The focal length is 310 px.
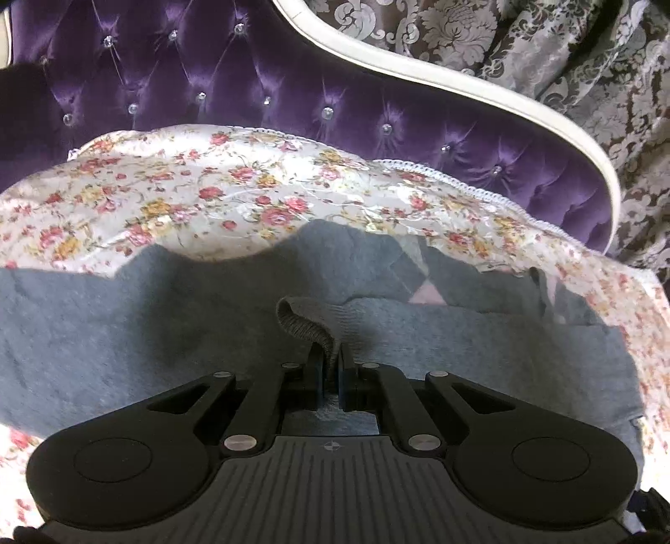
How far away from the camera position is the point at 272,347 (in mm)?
167

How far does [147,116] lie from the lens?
0.360 meters

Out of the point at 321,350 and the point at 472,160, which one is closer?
the point at 321,350

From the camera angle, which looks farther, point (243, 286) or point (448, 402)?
point (243, 286)

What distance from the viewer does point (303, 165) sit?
0.335 meters

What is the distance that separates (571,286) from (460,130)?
286mm

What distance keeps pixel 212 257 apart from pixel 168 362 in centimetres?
9.5

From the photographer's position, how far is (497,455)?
5.2cm

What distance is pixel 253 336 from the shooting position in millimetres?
171

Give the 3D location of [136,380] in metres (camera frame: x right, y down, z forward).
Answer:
(-0.103, 0.053, 0.135)

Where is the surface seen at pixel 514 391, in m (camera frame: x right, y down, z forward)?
(0.136, 0.083, 0.193)

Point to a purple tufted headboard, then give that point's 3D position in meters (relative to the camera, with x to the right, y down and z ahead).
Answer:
(251, 84), at (-0.115, -0.285, 0.376)

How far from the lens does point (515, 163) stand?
0.423m

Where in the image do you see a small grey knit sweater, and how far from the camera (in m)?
[147,301], 0.160 m

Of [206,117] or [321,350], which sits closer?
[321,350]

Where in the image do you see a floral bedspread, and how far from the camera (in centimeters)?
(210, 188), 28.2 centimeters

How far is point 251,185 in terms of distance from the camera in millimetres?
304

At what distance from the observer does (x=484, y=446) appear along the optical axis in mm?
56

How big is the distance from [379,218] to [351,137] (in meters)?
0.194

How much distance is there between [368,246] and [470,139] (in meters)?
0.313
